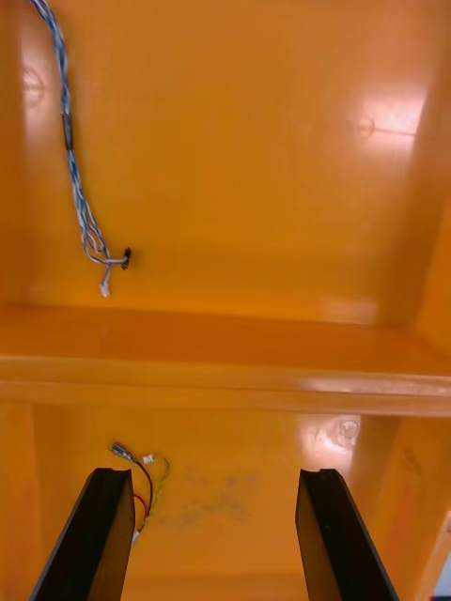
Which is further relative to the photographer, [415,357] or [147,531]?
[147,531]

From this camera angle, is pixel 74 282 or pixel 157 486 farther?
pixel 157 486

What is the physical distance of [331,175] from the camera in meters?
0.24

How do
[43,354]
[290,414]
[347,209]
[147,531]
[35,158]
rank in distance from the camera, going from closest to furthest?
[43,354]
[35,158]
[347,209]
[290,414]
[147,531]

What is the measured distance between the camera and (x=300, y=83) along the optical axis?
0.723 ft

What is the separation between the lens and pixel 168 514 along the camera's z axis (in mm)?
321

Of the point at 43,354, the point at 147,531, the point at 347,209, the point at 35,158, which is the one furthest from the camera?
the point at 147,531

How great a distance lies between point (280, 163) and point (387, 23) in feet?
0.32

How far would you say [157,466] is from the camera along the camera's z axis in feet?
0.99

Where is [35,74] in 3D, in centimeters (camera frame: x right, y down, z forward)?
(-10.3, -12.8, 20.7)

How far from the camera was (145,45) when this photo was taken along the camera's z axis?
0.680ft

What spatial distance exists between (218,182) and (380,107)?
4.36 inches

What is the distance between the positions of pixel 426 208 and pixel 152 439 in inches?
10.44

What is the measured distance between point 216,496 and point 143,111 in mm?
302

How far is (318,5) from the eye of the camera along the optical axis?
20.8cm

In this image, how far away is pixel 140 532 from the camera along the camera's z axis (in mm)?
325

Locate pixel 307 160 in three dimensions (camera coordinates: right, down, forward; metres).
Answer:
(0.057, -0.089, 0.235)

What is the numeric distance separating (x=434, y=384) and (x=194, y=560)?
0.27 m

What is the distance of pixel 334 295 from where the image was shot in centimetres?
26.7

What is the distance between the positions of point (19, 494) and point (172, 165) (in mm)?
263

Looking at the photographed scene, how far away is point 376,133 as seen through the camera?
0.767 ft

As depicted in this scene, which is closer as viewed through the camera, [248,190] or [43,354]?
[43,354]

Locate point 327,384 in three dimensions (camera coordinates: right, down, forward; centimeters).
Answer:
(6.4, 4.9, 21.5)
